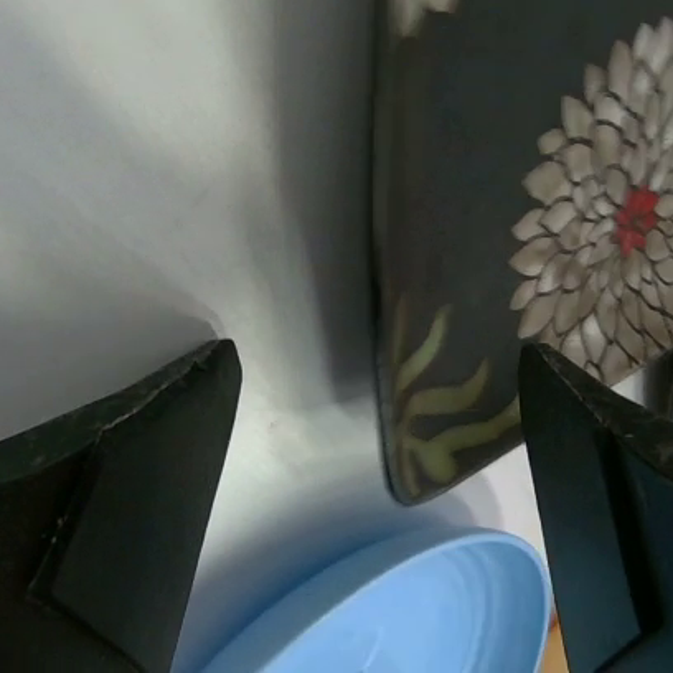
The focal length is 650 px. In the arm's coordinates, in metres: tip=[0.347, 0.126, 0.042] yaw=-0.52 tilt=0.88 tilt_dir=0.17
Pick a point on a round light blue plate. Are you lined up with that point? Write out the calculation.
Round light blue plate: at (444, 599)
Where the gripper would land if it went straight down: (315, 325)
Gap right in the image ≈ 0.051 m
Gap up in the image ≈ -0.131 m
Image right, in the arm's axes = (cos(yaw), sin(yaw)) = (cos(-0.52), sin(-0.52)) = (0.868, -0.497)
Image up, in the arm's axes = (-sin(yaw), cos(yaw)) = (0.497, 0.868)
Move = gap right × image right + gap up × image up = 0.051 × (0.868, -0.497) + (-0.131) × (0.497, 0.868) = (-0.021, -0.139) m
Goal = tip + move = (0.347, 0.126) + (-0.021, -0.139) = (0.326, -0.013) m
Length of the move = √((-0.021)² + (-0.139)²) = 0.141 m
Lined up (within 0.02 m)? 0.141 ≥ 0.02, so no
